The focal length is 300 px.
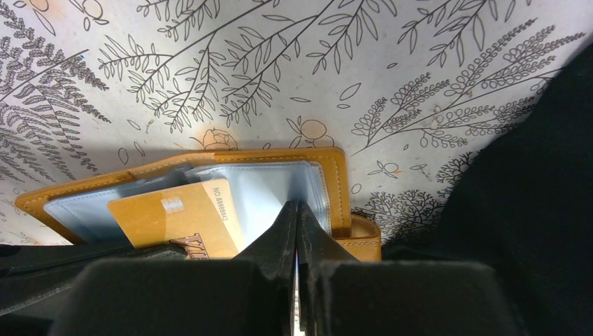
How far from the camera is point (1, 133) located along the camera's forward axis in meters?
0.16

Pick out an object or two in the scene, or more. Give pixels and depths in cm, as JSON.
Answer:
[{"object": "dark mass", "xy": [531, 175], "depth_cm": 10.5}, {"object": "gold credit card", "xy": [168, 220], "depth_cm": 15.1}]

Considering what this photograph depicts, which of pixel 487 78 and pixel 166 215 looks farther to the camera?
pixel 166 215

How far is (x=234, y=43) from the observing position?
0.329 feet

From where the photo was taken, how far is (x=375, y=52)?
94 millimetres

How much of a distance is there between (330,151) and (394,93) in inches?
1.36

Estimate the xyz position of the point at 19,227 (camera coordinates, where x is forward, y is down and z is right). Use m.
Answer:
(0.239, 0.045, -0.224)

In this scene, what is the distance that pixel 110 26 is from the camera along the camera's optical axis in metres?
0.10

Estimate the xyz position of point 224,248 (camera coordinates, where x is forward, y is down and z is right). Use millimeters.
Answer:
(172, 43, -42)

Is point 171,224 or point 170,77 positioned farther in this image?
point 171,224

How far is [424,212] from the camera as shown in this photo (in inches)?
5.63

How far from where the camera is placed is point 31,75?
125mm

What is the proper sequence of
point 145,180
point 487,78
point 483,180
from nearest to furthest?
point 487,78, point 483,180, point 145,180

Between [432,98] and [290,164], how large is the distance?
0.06 metres

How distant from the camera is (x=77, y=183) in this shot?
0.14m

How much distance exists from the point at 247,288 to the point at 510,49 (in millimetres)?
98

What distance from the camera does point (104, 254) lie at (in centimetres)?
15.2

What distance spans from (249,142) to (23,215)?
0.691ft
